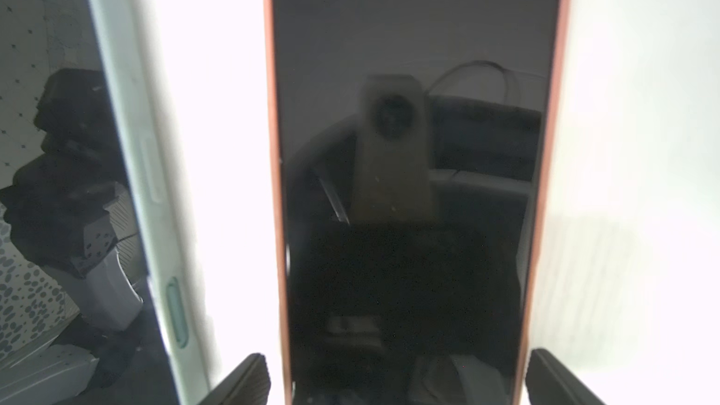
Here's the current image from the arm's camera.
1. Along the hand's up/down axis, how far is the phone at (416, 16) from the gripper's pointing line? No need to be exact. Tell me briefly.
9 cm up in the wrist view.
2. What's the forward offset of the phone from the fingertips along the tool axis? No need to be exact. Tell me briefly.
Roughly 3 cm ahead of the tips.
